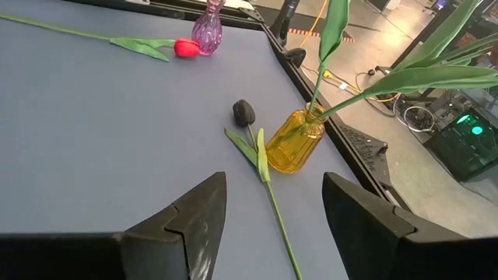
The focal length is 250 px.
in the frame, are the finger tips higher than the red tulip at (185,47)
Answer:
no
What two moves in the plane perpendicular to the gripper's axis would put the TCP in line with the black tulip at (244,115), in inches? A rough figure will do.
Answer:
left by 1 inch / down by 2 inches
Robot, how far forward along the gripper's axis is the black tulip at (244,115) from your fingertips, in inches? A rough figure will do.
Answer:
approx. 12 inches
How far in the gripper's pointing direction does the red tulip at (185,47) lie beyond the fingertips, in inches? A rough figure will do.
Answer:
approx. 17 inches
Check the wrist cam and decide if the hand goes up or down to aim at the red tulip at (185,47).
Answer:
up
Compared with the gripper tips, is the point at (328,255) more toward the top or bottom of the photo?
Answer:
bottom
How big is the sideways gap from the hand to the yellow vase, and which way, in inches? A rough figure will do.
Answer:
right by 2 inches
